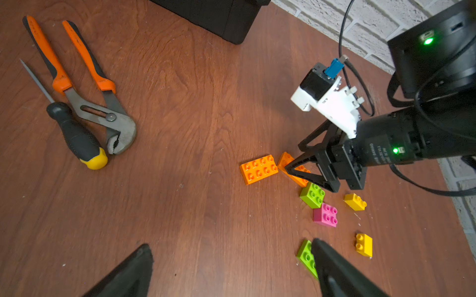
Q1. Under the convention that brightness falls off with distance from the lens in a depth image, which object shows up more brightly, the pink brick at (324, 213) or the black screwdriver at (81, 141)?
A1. The black screwdriver.

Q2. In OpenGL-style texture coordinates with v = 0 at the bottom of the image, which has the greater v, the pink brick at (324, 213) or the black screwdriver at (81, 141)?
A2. The black screwdriver.

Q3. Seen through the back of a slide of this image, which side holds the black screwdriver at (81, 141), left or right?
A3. Right.

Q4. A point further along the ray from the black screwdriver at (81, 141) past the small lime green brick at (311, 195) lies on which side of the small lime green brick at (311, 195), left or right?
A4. Right.

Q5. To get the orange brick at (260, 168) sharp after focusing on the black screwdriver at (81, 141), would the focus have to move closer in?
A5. No.

